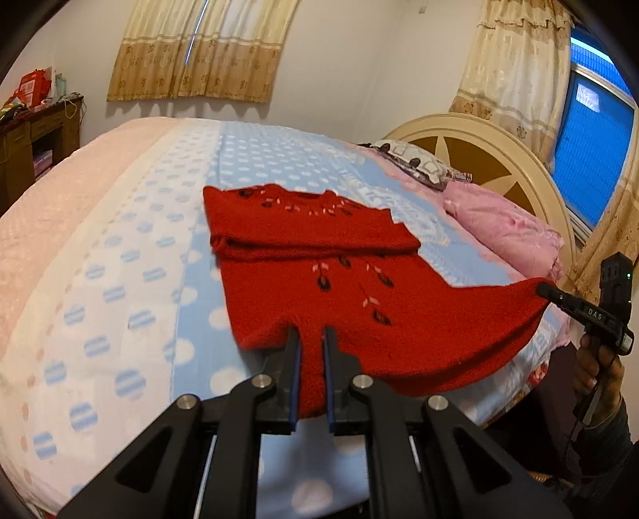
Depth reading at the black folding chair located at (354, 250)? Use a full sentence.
I can't answer that: there isn't a black folding chair in the photo.
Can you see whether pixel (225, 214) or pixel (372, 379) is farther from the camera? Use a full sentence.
Of pixel (225, 214) and pixel (372, 379), the one farther from the camera is pixel (225, 214).
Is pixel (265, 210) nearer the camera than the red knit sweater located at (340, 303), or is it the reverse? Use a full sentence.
Comparing pixel (265, 210) and the red knit sweater located at (340, 303), the smaller distance from the camera belongs to the red knit sweater located at (340, 303).
